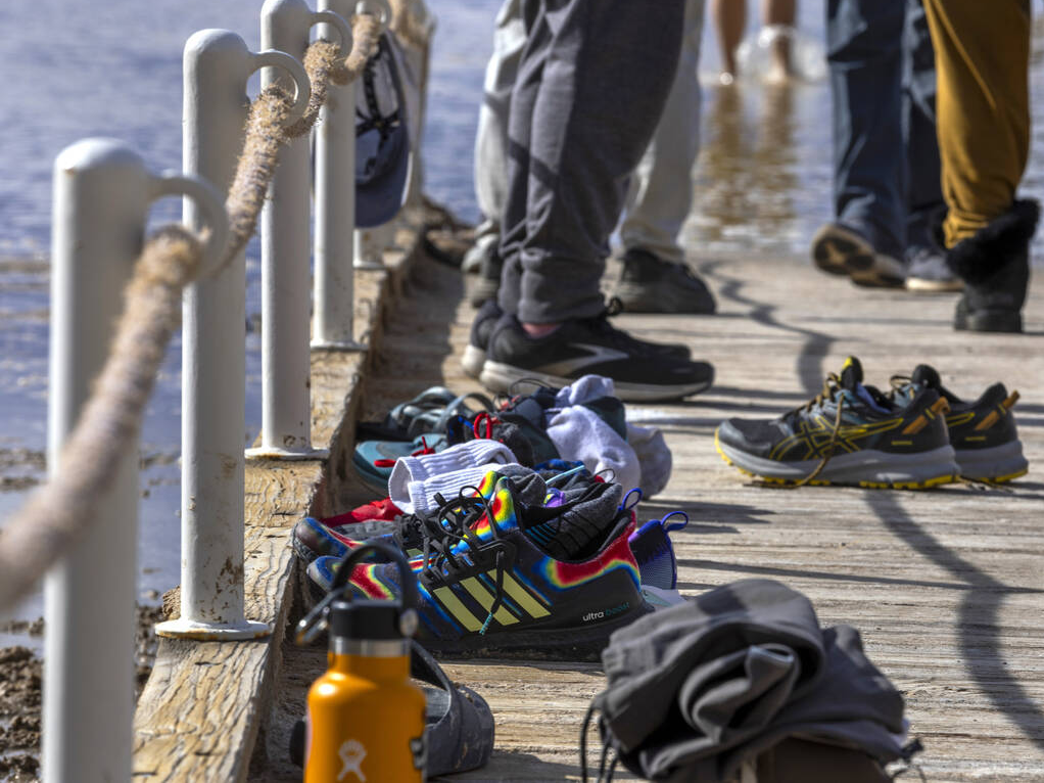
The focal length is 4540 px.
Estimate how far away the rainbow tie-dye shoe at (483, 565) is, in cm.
515.7
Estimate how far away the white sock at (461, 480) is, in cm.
534.4
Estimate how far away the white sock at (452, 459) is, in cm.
541.1
